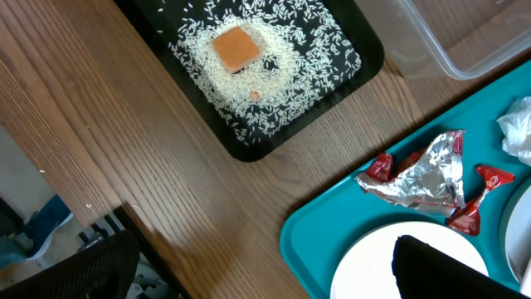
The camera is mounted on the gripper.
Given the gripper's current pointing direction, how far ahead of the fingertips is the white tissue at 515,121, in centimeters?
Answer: The remaining forward travel before the fingers are even with the white tissue at 515,121 is 20.1 centimeters.
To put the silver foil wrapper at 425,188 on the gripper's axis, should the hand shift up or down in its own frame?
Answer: In the end effector's frame, the vertical direction toward the silver foil wrapper at 425,188 is down.
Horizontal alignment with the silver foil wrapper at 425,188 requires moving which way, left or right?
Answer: The silver foil wrapper at 425,188 lies to the gripper's right.
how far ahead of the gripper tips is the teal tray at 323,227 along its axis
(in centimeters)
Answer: The axial distance from the jaws to the teal tray at 323,227 is 18.4 centimeters.
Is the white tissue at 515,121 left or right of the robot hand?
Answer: The side of the gripper that the white tissue at 515,121 is on is the right.
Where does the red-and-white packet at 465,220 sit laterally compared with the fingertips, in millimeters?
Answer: Lining my fingers up with the red-and-white packet at 465,220 takes a sideways move of 230 millimeters right.
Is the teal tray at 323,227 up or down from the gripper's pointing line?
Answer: In the tool frame, the vertical direction toward the teal tray at 323,227 is down.
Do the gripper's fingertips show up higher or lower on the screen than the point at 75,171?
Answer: In the camera image, the gripper's fingertips appear lower than the point at 75,171.
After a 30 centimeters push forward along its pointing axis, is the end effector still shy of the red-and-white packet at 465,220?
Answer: no
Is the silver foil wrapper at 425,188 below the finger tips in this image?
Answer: No.
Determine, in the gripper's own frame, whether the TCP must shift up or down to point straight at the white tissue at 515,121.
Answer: In the tool frame, the vertical direction toward the white tissue at 515,121 is down.
